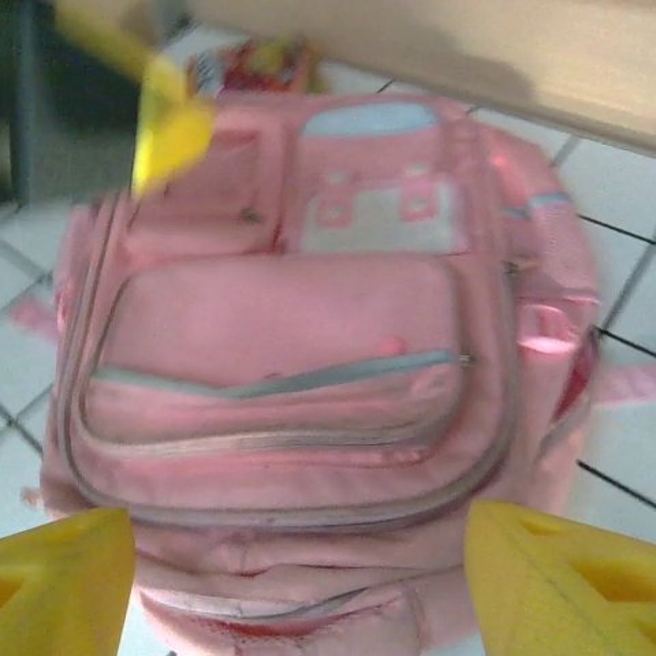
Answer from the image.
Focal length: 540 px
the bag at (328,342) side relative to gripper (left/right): right
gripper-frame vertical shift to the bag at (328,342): down 8 centimeters
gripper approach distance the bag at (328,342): 22 centimeters
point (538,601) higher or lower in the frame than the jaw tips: lower
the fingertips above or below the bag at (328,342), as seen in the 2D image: below
